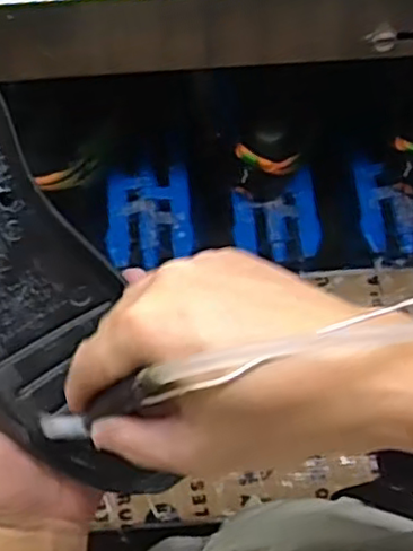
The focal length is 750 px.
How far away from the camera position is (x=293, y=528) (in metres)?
0.42

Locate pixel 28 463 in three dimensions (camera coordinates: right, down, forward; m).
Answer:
(-0.097, 0.103, 0.409)

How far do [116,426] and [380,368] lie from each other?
0.366 feet

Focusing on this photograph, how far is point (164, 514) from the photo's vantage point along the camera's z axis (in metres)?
0.72

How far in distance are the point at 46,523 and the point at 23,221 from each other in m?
0.17

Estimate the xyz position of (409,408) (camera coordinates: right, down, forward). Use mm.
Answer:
(71, 47, 269)

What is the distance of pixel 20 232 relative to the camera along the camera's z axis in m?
0.41

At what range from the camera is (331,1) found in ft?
3.05

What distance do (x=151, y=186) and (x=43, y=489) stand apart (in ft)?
1.67

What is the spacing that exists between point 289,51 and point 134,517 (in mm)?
572

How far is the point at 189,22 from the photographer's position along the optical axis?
0.87 meters

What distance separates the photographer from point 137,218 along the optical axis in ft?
2.80

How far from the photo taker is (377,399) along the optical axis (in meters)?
0.27

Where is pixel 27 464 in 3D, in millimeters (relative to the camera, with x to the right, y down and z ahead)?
(-98, 103, 408)

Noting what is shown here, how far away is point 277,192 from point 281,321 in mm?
576

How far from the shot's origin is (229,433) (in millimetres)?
279

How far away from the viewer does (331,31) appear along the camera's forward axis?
0.94m
